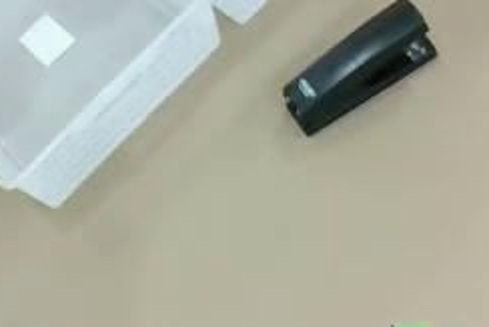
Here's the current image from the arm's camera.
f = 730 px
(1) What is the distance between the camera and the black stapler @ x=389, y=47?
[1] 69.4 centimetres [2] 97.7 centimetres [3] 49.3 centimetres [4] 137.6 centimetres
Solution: [3] 49.3 centimetres
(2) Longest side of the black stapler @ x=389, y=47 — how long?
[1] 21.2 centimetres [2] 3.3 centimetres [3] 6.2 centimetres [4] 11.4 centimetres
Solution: [4] 11.4 centimetres
